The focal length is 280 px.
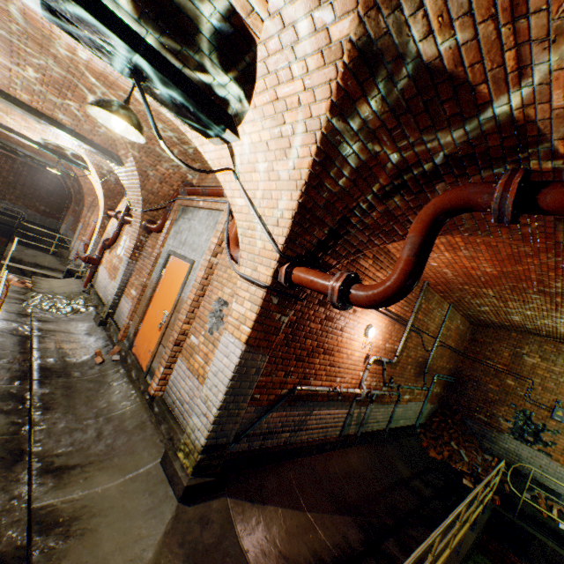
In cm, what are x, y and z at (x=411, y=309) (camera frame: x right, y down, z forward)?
(304, 65, 659)

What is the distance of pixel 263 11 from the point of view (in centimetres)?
185

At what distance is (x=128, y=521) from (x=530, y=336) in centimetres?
1172

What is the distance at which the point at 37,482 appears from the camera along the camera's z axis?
9.91 feet

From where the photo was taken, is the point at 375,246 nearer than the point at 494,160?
No

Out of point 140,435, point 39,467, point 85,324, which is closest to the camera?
point 39,467

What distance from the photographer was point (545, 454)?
27.3 feet

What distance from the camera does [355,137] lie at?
7.39ft

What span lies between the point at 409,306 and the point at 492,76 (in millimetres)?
5300

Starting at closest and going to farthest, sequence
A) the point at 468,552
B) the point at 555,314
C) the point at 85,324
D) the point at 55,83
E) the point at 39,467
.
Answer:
the point at 39,467 < the point at 55,83 < the point at 468,552 < the point at 555,314 < the point at 85,324

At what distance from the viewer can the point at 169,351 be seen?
448 centimetres

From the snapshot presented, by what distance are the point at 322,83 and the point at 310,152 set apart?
1.64ft

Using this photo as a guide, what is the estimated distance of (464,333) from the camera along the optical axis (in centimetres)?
1006

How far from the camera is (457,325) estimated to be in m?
9.27

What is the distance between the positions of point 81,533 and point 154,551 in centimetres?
72

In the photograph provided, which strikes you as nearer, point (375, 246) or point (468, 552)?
point (375, 246)

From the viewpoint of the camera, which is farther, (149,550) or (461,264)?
(461,264)

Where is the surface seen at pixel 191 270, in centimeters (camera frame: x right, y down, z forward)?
(-159, -21, 496)

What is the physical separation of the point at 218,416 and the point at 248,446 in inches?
43.7

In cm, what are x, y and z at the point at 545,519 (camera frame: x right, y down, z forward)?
(675, 610, 724)

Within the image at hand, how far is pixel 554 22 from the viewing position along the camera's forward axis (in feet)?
4.65

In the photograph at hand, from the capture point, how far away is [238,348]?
3.32 m

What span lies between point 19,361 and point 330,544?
5.93 m
